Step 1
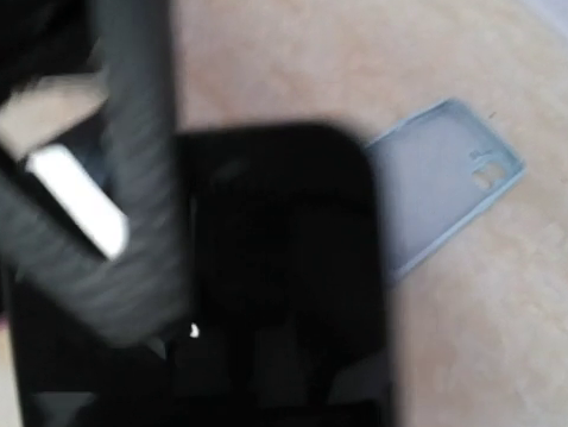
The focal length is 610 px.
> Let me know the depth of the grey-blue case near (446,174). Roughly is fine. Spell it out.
Thirty-eight centimetres.
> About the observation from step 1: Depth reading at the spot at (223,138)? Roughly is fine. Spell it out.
Ten centimetres.
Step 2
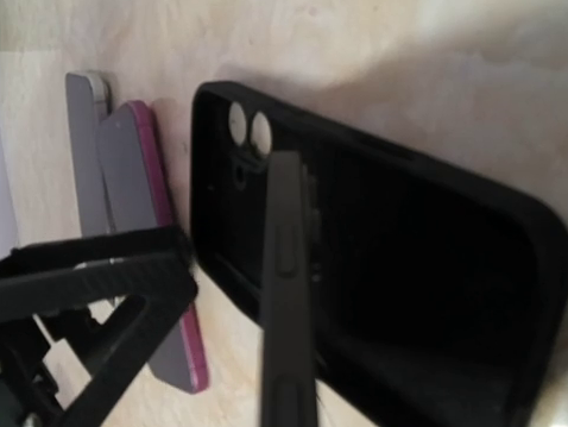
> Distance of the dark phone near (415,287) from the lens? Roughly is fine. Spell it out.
Fifteen centimetres.
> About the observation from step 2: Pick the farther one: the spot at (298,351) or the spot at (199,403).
The spot at (199,403).
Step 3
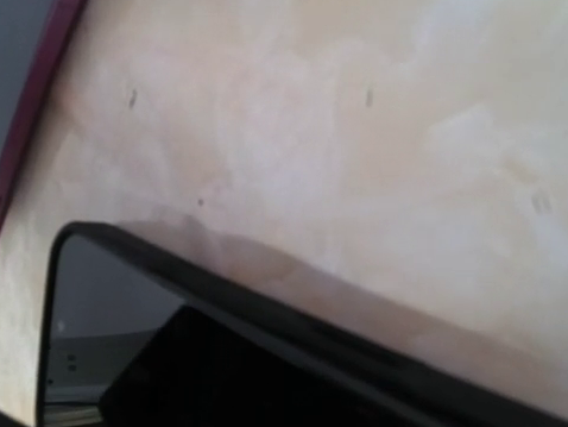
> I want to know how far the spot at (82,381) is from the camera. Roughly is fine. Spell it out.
Fifteen centimetres.
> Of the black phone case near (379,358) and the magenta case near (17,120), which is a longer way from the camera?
The magenta case.
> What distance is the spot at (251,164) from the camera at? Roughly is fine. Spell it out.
Thirteen centimetres.
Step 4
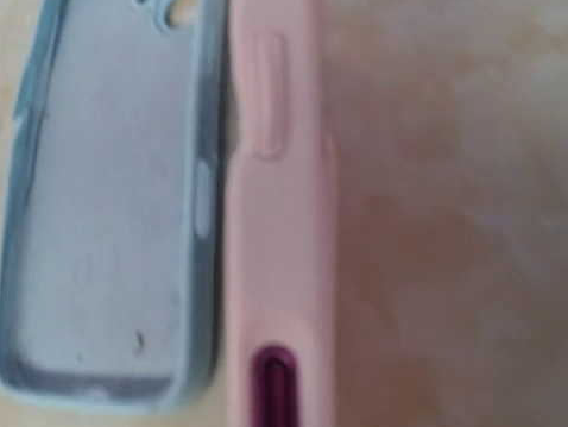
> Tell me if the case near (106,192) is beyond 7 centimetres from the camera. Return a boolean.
True
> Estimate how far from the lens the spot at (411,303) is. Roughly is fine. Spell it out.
Thirteen centimetres.
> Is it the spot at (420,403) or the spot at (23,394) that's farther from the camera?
The spot at (23,394).
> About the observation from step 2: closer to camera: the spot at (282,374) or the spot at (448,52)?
The spot at (282,374).
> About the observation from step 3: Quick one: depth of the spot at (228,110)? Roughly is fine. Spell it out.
Thirteen centimetres.
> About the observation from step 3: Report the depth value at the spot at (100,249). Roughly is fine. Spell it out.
Fourteen centimetres.
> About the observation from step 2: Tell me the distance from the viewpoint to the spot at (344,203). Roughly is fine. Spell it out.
Seventeen centimetres.
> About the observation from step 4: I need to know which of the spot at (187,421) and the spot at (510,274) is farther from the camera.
The spot at (187,421).
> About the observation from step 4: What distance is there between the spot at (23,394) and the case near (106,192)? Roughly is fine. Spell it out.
Six centimetres.
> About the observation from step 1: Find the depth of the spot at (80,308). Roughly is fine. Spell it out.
Ten centimetres.
